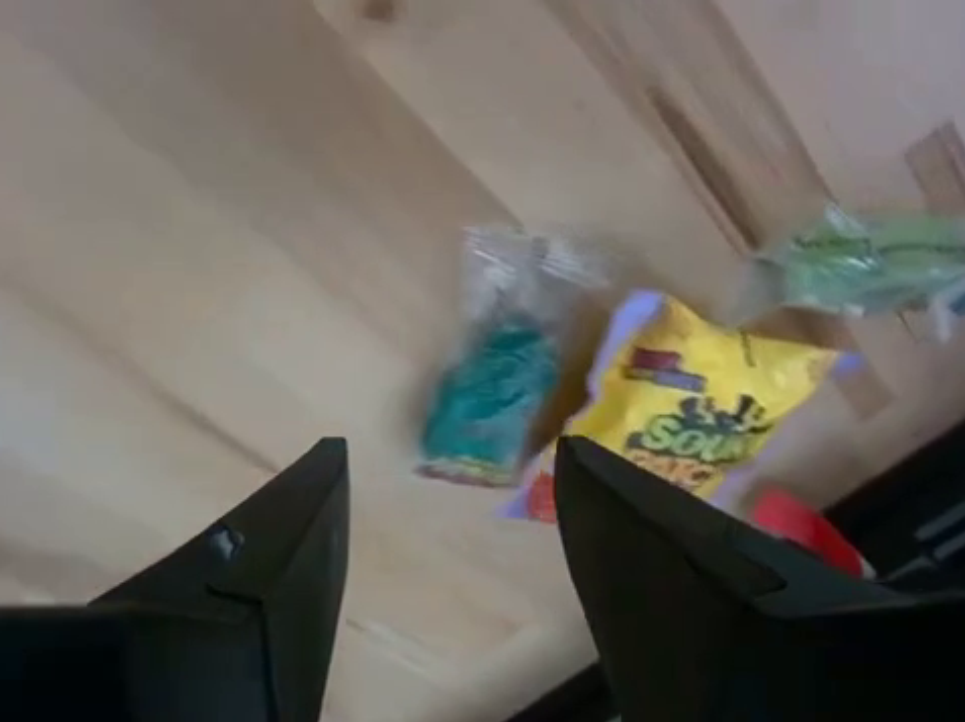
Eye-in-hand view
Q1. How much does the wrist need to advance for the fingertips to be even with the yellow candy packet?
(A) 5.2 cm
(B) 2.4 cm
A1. A

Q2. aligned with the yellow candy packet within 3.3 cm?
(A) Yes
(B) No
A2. B

